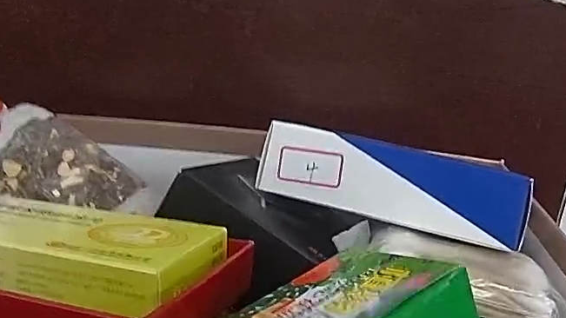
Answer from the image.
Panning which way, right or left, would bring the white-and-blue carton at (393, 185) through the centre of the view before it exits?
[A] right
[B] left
A

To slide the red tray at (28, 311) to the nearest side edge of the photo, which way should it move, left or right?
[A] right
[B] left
B

